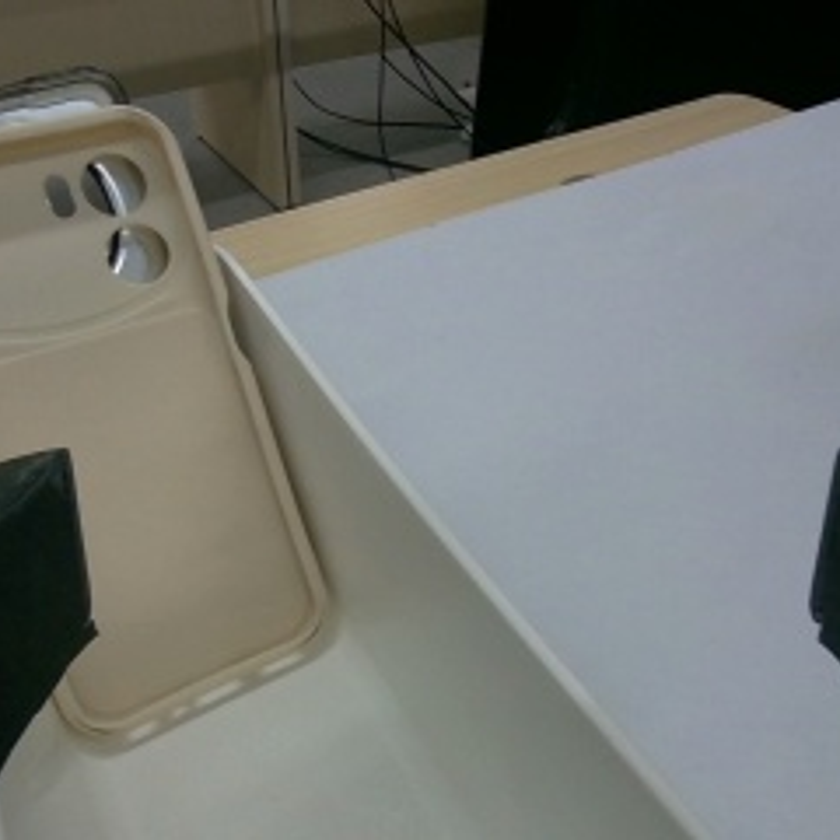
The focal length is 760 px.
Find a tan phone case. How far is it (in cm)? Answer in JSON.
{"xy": [36, 218], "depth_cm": 21.3}
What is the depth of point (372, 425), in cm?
31.8
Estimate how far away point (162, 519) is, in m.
0.223
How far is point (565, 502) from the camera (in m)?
0.288
